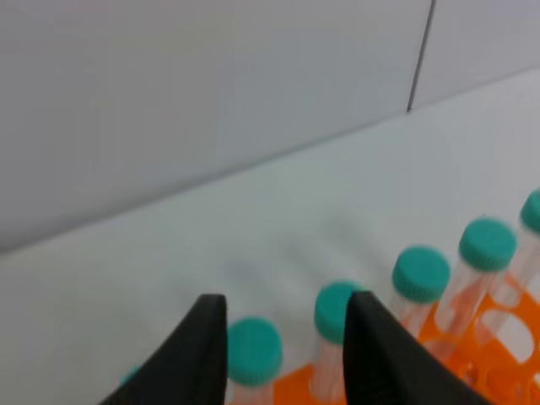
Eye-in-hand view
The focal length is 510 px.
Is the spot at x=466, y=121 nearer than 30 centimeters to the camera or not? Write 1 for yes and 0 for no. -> 0
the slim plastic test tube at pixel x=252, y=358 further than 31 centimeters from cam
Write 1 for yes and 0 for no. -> 0
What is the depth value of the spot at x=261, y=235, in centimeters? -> 39.9 centimeters, roughly.
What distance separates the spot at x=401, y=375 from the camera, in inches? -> The spot at x=401, y=375 sits about 3.2 inches away.
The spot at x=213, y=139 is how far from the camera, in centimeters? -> 42.2 centimeters.
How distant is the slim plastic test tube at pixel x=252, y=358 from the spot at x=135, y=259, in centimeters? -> Looks like 22.2 centimeters.
